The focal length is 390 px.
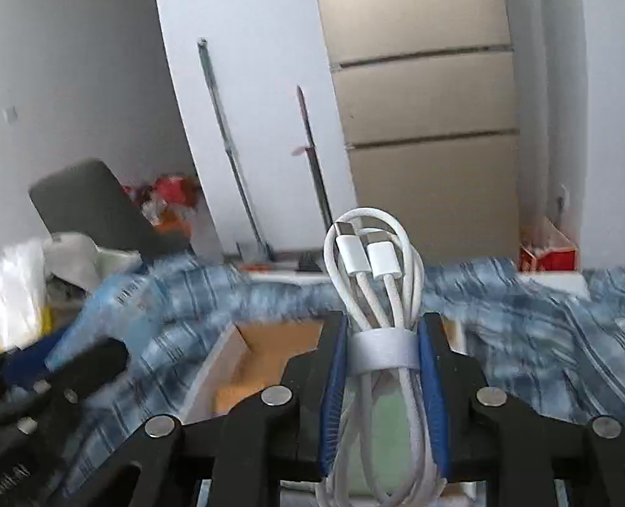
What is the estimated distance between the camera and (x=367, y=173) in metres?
1.150

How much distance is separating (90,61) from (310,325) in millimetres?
3122

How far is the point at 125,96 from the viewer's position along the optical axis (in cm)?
281.2

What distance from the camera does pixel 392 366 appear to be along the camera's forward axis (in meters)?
0.105

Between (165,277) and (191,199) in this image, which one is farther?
(191,199)

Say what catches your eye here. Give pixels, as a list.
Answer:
- coiled white cable (380,307)

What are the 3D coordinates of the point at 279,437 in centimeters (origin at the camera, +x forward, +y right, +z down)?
(7.4, -0.8, 3.8)

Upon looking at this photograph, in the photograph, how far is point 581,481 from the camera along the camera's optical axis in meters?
0.053

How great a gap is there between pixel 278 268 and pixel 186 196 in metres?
1.434

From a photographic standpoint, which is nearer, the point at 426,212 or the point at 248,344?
the point at 248,344

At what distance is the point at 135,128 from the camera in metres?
2.962

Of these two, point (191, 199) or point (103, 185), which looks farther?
point (191, 199)

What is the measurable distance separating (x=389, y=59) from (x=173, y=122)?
2.948 m

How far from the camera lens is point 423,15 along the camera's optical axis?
852 mm

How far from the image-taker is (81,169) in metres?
1.010

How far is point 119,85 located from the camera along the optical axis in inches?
107.73

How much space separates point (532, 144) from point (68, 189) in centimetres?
175.0

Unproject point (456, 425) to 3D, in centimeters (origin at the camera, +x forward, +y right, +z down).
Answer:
(7.2, 2.9, 3.7)
